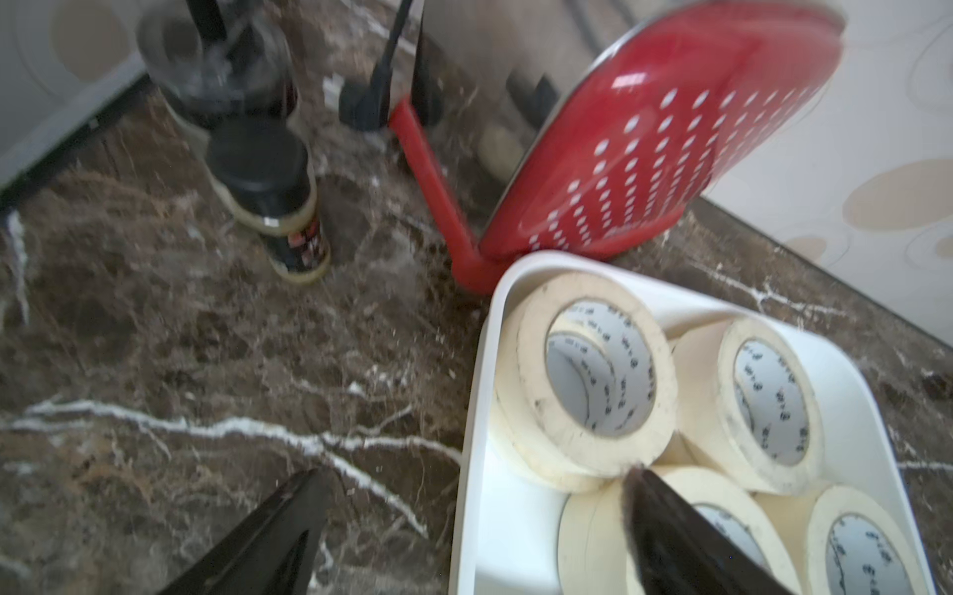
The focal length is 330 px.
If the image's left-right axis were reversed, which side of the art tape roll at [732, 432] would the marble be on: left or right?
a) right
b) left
a) right

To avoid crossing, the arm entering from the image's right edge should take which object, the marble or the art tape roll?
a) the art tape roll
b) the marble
a) the art tape roll

